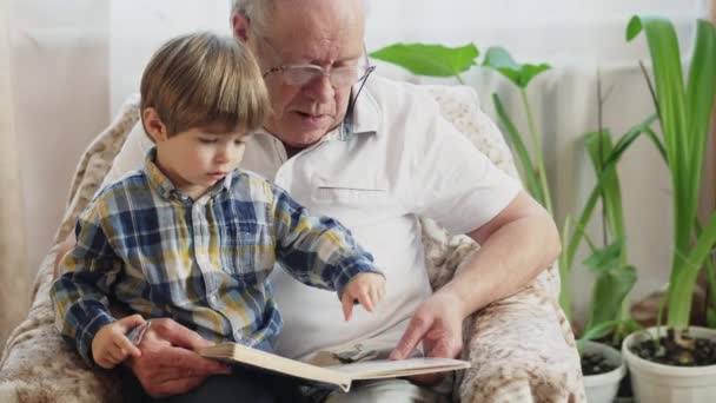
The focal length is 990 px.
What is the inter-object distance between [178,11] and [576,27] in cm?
101

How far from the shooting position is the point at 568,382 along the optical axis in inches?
54.8

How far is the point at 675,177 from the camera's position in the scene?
2389 millimetres

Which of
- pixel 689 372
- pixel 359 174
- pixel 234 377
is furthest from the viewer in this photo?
pixel 689 372

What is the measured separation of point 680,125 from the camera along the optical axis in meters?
2.36

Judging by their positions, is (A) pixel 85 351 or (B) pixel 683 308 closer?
(A) pixel 85 351

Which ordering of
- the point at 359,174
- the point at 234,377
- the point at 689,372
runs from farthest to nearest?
the point at 689,372, the point at 359,174, the point at 234,377

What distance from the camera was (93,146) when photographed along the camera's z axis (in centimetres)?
198

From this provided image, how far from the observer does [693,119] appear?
2.39m

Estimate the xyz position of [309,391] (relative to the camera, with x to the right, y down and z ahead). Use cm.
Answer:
(-8, 30, 159)

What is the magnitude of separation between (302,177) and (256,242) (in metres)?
0.25

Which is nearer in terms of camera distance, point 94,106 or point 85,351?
point 85,351

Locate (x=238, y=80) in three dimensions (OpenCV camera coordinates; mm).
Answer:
(-160, -161, 1323)

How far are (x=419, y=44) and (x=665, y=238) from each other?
2.96ft

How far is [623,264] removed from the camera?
8.39 feet

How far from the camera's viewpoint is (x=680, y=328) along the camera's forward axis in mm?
2447

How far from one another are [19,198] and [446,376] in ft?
4.29

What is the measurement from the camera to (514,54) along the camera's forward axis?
2.55 m

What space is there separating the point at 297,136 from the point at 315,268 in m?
0.28

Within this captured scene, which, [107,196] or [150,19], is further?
[150,19]

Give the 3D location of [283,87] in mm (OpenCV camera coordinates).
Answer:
(-123, -186, 1624)

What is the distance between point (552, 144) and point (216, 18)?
93cm

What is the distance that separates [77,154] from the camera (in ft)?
8.36
